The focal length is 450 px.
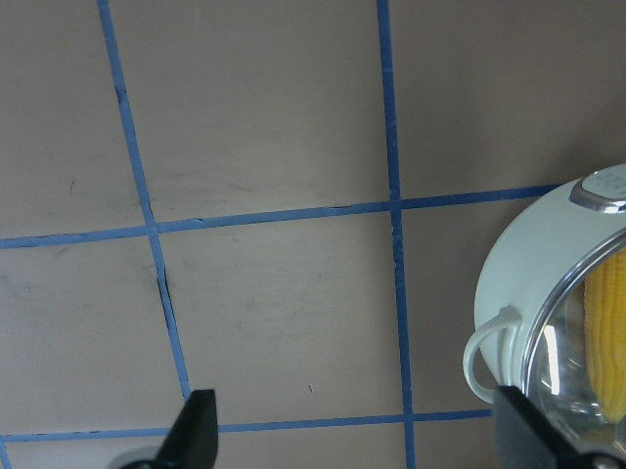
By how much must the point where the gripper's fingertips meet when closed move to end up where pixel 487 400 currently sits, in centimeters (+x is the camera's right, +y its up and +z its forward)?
(11.8, -6.9, 18.4)

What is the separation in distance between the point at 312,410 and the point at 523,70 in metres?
0.397

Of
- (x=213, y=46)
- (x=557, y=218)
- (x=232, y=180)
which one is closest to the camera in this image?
(x=557, y=218)

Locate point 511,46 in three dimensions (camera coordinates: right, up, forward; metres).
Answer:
(0.165, 0.159, 0.383)

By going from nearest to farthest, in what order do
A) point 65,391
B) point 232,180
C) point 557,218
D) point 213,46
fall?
point 557,218 < point 213,46 < point 232,180 < point 65,391

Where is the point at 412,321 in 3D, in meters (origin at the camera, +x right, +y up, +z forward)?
(0.097, -0.090, 0.460)

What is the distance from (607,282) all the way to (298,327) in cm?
27.8

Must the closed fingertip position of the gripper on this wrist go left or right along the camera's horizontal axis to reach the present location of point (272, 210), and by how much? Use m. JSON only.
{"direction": "left", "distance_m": 0.055}

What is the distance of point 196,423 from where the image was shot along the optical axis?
12.4 cm

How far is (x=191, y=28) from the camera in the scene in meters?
0.393

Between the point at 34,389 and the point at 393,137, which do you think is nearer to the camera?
the point at 393,137

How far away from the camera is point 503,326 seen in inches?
12.85

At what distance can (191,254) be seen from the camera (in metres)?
0.452

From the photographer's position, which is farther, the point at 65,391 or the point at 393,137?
the point at 65,391

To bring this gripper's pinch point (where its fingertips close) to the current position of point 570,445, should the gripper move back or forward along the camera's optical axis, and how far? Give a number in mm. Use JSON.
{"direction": "back", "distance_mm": 48}

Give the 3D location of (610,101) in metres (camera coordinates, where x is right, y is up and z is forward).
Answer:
(0.255, 0.115, 0.391)

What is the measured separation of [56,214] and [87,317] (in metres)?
0.113

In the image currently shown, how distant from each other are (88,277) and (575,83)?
1.629ft

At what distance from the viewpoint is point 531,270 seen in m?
0.332

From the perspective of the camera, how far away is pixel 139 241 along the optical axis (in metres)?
0.452

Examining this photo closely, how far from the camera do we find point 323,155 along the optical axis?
1.370ft

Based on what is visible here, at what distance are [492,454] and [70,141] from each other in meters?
0.547

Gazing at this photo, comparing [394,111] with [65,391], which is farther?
[65,391]

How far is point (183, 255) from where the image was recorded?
0.453 meters

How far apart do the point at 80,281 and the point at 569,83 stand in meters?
0.503

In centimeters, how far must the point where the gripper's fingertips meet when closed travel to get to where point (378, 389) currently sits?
34.6

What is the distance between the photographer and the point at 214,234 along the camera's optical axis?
0.445m
